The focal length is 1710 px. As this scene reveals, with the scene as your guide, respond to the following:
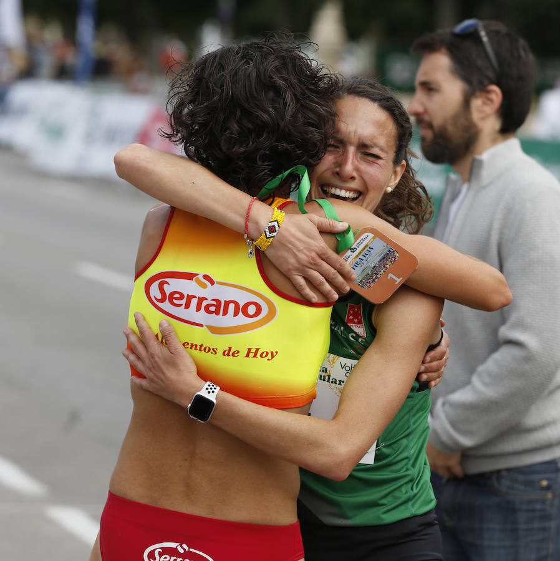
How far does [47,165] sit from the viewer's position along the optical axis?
3469 centimetres

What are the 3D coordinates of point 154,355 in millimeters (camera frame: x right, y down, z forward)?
(-286, 171, 3883)

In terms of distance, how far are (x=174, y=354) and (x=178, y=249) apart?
0.81 ft

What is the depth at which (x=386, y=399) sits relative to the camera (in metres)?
3.87

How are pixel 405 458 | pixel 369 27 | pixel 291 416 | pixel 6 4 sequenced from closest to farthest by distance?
pixel 291 416 < pixel 405 458 < pixel 6 4 < pixel 369 27

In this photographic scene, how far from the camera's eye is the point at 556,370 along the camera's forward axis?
215 inches

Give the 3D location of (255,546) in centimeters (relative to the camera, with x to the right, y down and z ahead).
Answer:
(-6, 60, 387)

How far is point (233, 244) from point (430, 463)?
2.25 meters

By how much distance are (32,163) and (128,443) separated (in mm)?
32437

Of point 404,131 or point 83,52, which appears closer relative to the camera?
point 404,131

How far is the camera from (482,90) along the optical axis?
21.6ft

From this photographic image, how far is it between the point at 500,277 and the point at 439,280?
0.33 metres

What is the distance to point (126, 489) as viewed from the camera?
4062 mm

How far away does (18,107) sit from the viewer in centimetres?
3981

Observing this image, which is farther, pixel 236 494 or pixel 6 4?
pixel 6 4

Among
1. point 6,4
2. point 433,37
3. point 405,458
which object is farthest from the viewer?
point 6,4

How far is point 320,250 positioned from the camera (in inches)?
148

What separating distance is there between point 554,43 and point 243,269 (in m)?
63.2

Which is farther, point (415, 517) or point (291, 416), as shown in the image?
point (415, 517)

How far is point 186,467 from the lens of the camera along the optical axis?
3.94m

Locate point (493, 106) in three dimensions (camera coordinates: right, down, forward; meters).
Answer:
(0.82, -0.67, 6.55)

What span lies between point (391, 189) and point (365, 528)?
935 mm

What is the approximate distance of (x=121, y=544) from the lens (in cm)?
405
